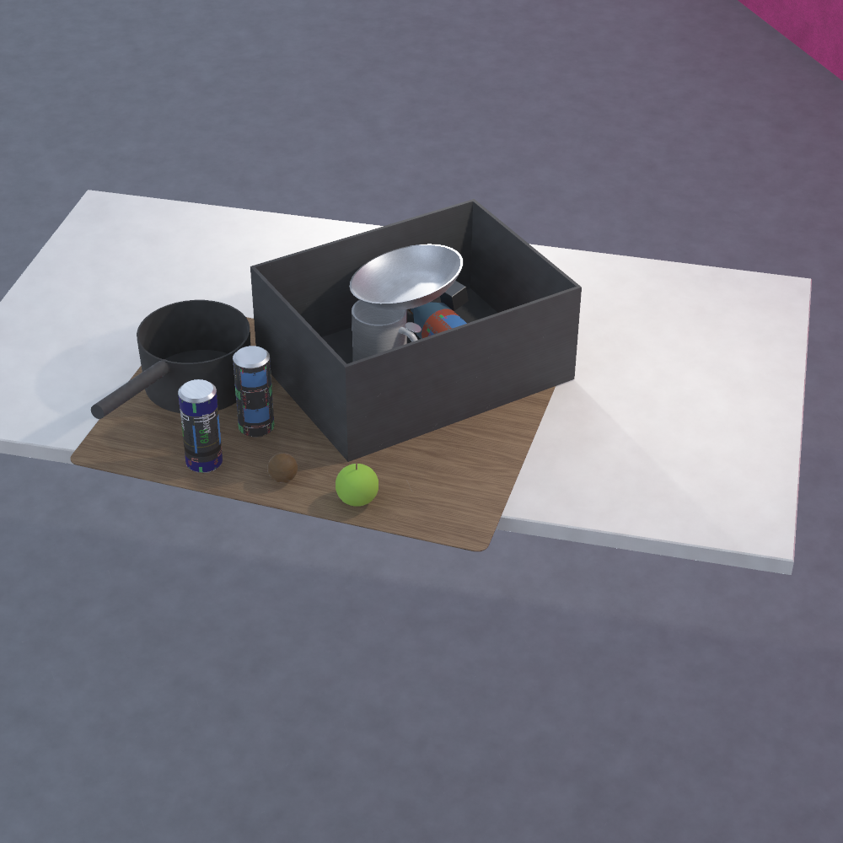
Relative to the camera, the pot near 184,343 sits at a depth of 2.5 meters.
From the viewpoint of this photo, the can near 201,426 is 2.2 meters away.
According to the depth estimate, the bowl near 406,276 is 2.5 meters from the camera.
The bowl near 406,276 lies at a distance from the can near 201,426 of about 0.5 meters.
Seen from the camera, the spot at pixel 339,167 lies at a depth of 4.6 meters.
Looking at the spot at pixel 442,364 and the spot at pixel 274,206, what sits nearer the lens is the spot at pixel 442,364.
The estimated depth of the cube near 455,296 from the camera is 2.5 meters.
